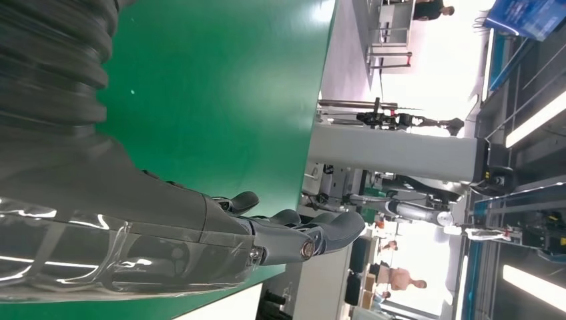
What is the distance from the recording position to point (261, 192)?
0.658m

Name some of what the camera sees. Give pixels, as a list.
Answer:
- green table [220, 87]

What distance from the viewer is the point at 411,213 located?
152.8 centimetres

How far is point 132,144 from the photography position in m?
0.329

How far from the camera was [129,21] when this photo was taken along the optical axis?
11.94 inches
